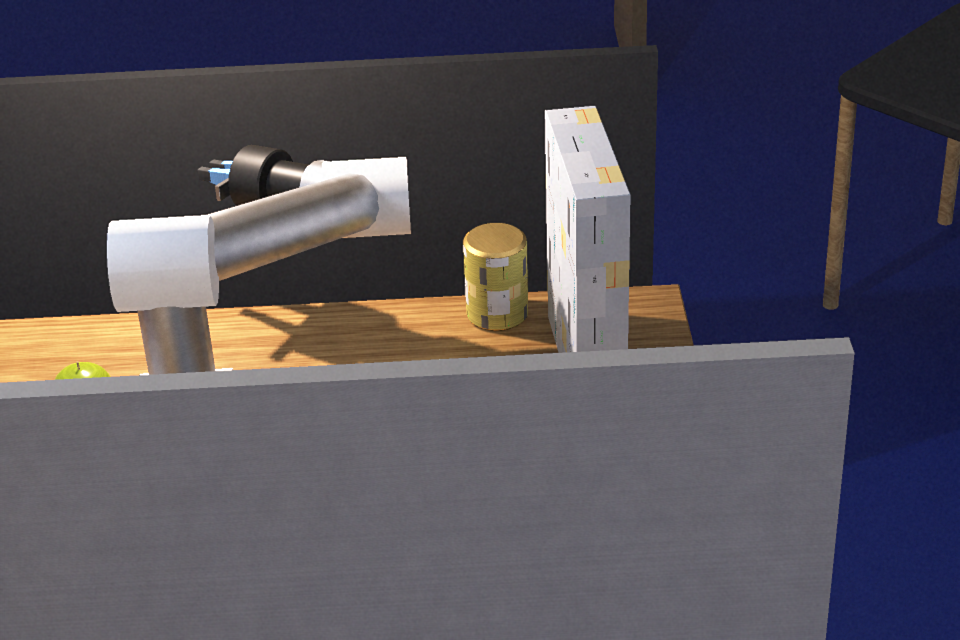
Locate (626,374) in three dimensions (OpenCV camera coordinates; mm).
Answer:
(108, 40, 1382)

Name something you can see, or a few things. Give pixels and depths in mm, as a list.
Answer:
- can [496, 276]: 2181 mm

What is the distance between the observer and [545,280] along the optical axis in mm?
2672

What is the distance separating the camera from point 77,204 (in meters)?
2.566

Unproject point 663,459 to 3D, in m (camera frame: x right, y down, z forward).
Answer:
(0.140, 0.106, 1.430)

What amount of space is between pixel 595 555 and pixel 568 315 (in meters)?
0.622

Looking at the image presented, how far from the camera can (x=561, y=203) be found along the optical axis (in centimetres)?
203.9

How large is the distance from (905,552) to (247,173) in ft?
4.236

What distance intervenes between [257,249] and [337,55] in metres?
2.514

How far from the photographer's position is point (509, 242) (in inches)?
86.03

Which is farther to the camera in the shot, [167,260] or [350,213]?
[350,213]

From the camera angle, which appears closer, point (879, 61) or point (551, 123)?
point (551, 123)

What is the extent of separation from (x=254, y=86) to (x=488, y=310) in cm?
50.2

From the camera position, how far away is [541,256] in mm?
2649

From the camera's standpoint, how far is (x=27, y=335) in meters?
2.255

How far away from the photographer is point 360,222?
2.043m

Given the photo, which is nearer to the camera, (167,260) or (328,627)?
(328,627)

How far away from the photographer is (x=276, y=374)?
4.535 feet
